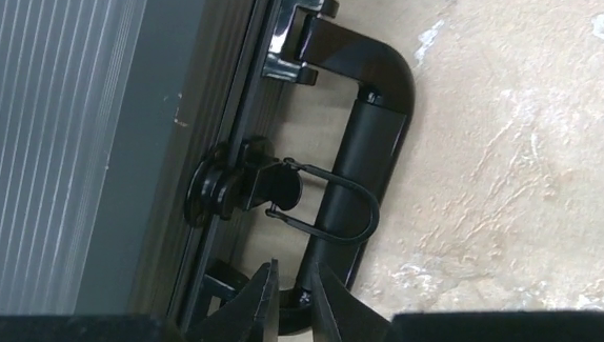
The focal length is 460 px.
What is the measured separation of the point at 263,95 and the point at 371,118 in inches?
1.82

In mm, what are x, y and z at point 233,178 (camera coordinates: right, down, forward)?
(-25, 2, 162)

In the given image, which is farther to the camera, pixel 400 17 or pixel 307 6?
pixel 400 17

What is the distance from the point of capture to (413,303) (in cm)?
21.9

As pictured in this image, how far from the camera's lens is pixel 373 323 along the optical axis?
0.287 feet

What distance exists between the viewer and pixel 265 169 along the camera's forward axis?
0.601 feet

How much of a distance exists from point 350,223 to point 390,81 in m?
0.064

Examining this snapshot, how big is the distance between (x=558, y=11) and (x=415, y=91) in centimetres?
6.6

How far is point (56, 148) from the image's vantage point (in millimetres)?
144

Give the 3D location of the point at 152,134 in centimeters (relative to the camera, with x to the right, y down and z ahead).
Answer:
(-4.4, -1.1, 13.3)

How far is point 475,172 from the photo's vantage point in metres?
0.203

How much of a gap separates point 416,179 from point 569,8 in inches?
3.72

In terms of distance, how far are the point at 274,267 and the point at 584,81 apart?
149 millimetres

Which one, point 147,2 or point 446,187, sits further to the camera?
point 446,187

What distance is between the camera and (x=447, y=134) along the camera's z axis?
204 mm

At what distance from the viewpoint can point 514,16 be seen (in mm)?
190

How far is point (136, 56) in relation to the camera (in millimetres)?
130

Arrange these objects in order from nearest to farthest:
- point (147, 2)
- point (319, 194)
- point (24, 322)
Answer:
point (24, 322) < point (147, 2) < point (319, 194)

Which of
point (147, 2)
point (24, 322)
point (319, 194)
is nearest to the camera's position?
point (24, 322)

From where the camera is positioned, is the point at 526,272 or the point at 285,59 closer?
the point at 285,59

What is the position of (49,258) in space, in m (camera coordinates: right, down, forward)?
(-0.078, 0.027, 0.140)

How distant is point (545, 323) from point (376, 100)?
16.1 cm

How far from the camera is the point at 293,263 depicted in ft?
0.768
